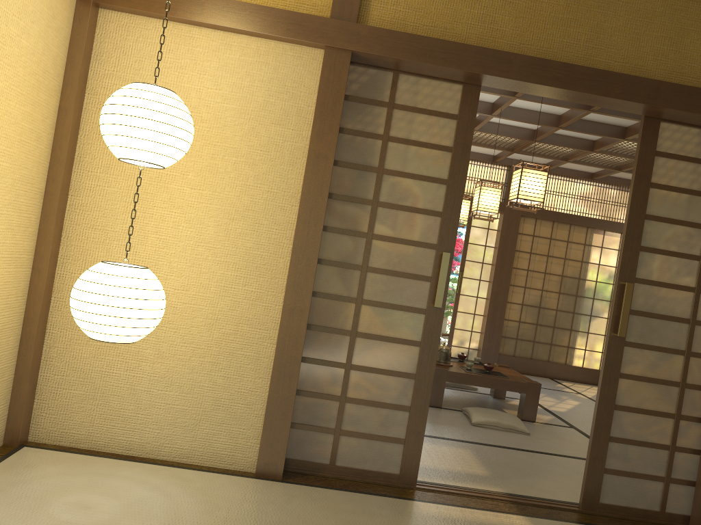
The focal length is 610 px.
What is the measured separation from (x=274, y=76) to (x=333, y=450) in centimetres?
202

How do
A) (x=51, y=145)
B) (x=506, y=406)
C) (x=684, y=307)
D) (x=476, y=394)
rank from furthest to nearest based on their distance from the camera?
(x=476, y=394)
(x=506, y=406)
(x=684, y=307)
(x=51, y=145)

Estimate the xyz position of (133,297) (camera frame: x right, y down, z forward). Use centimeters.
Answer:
(-82, 13, 230)

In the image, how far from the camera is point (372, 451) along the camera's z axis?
3316 mm

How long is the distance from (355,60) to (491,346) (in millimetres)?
6107

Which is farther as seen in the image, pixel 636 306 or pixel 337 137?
pixel 636 306

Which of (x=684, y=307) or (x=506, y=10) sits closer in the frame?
(x=506, y=10)

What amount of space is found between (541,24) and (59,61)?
8.04 ft

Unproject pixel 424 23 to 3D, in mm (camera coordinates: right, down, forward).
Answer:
(386, -1256, 3187)

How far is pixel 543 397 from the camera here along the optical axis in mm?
6903

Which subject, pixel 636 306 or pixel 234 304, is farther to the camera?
pixel 636 306

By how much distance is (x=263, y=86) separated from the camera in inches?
124

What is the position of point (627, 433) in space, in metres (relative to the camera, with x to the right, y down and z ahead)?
(1.55, 0.96, 3.40)

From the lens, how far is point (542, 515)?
321 cm

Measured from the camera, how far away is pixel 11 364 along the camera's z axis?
293 centimetres

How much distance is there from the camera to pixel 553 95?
329cm

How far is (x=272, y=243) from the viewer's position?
10.3ft

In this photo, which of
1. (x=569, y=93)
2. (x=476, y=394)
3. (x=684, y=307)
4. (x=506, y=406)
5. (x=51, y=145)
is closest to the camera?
(x=51, y=145)

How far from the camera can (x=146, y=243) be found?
10.2 ft

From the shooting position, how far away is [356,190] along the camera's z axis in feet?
10.8

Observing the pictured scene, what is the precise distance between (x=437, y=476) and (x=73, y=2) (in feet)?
10.4

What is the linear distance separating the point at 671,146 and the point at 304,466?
270cm

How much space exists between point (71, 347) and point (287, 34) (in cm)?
193
